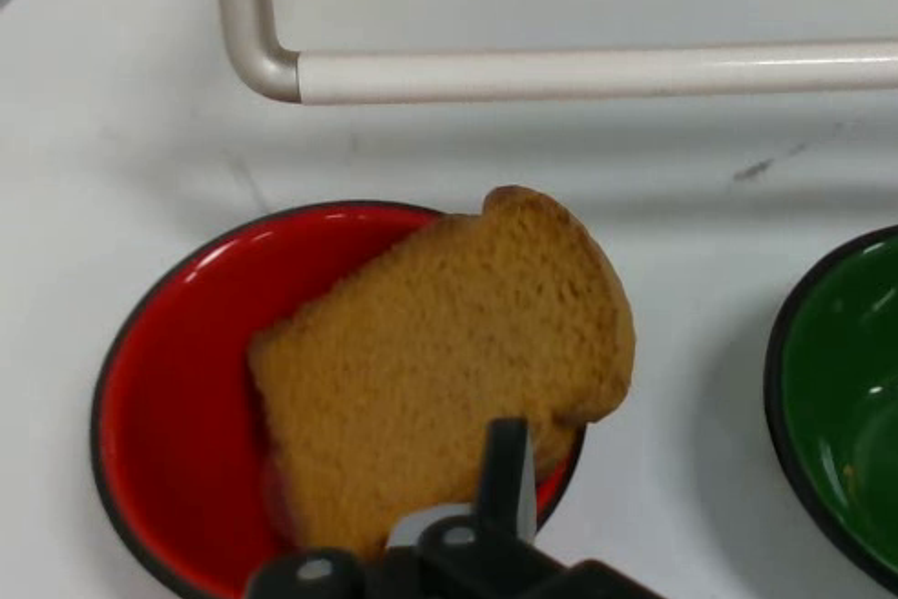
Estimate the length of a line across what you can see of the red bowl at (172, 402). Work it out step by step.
True span ≈ 13.4 cm
Opposite edges: (144, 566), (309, 206)
Apparent span = √((309 − 144)² + (566 − 206)²) = 396 px
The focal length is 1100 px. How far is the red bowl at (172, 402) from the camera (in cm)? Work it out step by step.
Distance from the camera = focal length × true span / apparent span = 1100 × 13.4 / 396 = 37.2 cm
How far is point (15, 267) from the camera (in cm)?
45.2
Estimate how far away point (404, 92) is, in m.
0.357
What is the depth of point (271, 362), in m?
0.397
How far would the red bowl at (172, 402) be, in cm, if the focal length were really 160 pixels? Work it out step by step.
Distance from the camera = focal length × true span / apparent span = 160 × 13.4 / 396 = 5.4 cm
